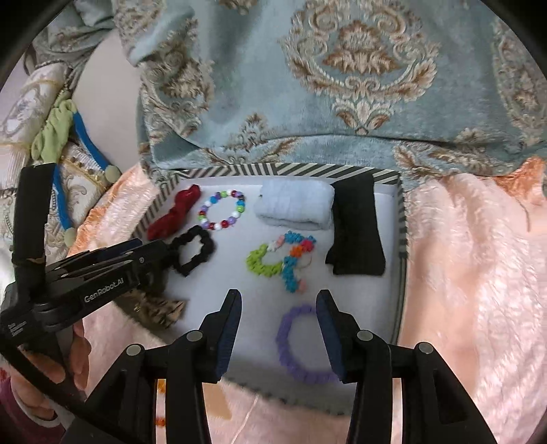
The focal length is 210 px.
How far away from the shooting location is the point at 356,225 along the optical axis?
0.564 ft

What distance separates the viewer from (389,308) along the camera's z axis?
14.8cm

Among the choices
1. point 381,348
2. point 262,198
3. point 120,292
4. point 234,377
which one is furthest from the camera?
point 262,198

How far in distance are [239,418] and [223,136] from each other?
39.9 centimetres

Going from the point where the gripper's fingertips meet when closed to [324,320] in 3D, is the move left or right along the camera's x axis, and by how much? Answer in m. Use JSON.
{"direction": "right", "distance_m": 0.023}

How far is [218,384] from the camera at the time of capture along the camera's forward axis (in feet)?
0.507

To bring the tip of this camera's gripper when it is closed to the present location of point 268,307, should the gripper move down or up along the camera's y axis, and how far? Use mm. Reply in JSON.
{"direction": "down", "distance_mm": 22}

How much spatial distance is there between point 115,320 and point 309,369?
266 mm

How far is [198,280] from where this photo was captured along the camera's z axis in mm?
222

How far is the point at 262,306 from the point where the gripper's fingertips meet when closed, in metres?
0.063

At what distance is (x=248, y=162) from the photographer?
0.304m

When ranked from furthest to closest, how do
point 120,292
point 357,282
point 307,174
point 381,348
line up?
point 307,174 → point 357,282 → point 120,292 → point 381,348

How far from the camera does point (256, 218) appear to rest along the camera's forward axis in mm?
248

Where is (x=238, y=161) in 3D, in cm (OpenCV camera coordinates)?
(-5.9, -12.9, 31.4)

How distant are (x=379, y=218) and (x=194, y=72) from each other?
394mm

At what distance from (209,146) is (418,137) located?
34.9cm

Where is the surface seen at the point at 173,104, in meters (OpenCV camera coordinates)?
(-0.189, -0.256, 0.295)

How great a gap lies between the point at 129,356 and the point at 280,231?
0.188m

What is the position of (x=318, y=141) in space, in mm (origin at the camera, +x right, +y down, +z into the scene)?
(60, -139, 263)

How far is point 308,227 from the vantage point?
8.44 inches

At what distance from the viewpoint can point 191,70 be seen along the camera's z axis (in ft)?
0.885

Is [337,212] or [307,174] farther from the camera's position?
[307,174]

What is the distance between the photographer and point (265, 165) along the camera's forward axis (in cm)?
24.8

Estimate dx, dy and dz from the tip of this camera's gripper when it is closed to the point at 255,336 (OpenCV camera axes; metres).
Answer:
(-0.018, 0.046, 0.043)

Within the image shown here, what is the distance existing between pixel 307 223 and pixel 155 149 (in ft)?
1.193

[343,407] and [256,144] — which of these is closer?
[343,407]

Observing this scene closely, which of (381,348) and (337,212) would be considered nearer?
(381,348)
